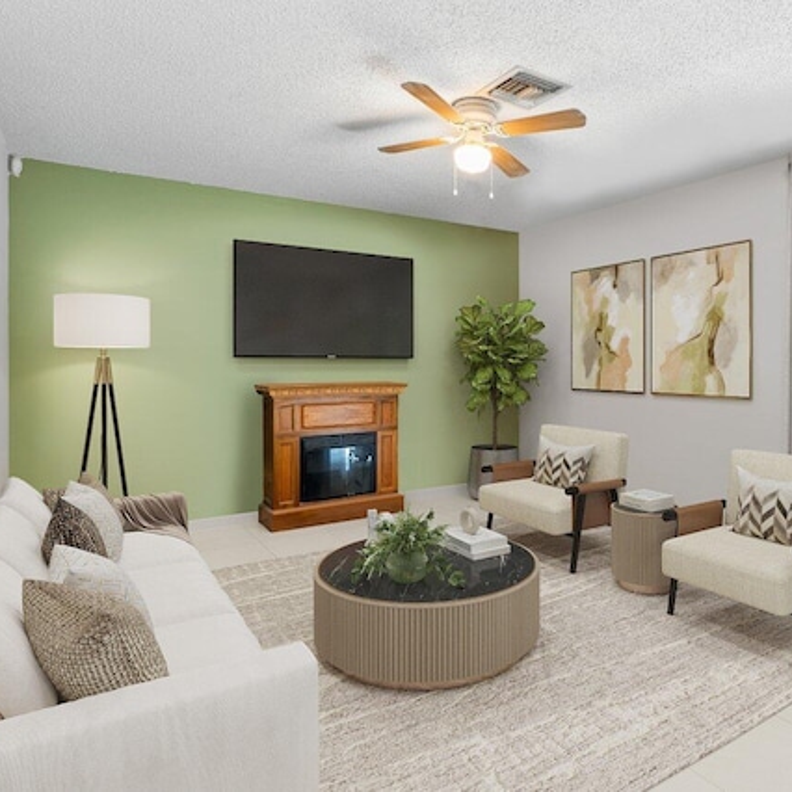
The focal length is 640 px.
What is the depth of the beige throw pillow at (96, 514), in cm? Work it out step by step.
Endpoints: (67, 483), (121, 553)
Actual span ~ 39.4 cm
Span in pixels = sqrt((121 - 67)**2 + (553 - 483)**2) = 88 px
Depth = focal length * actual span / span in pixels = 640 * 39.4 / 88 = 286.5 cm
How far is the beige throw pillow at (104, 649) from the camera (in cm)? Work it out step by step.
Endpoints: (27, 641), (158, 641)
Actual span ~ 31.4 cm
Span in pixels = 158 - 27 = 131 px
Depth = focal length * actual span / span in pixels = 640 * 31.4 / 131 = 153.4 cm
